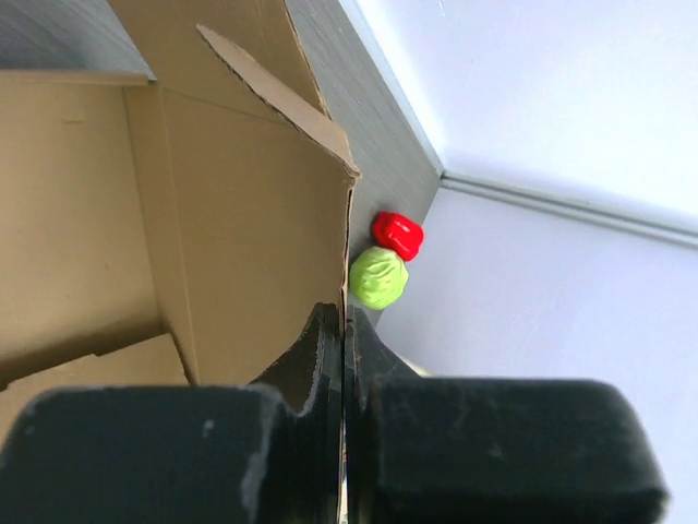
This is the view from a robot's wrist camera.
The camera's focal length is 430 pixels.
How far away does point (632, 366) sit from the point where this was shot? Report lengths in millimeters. 680 mm
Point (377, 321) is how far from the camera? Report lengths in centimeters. 86 cm
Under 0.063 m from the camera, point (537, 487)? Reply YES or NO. YES
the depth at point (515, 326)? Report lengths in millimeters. 778 mm
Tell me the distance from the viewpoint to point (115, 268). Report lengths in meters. 0.35 m
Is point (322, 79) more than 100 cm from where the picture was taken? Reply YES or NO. NO
